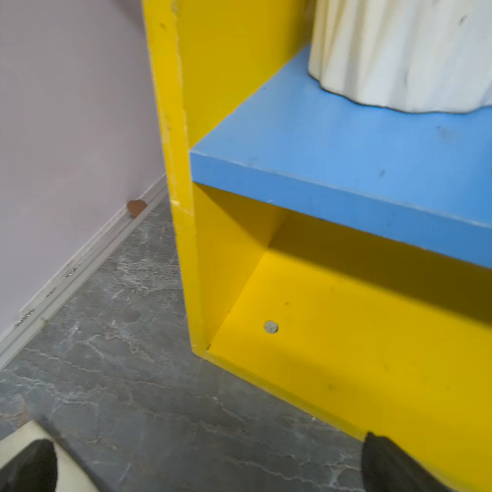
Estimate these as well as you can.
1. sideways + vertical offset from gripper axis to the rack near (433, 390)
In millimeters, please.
137 mm to the right; 53 mm down
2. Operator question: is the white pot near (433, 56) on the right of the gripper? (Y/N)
Y
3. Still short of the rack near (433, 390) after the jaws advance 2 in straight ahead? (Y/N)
Y
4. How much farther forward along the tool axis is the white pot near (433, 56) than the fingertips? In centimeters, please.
7.4 cm
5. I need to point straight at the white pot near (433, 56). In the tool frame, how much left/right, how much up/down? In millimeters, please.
84 mm to the right; 103 mm up
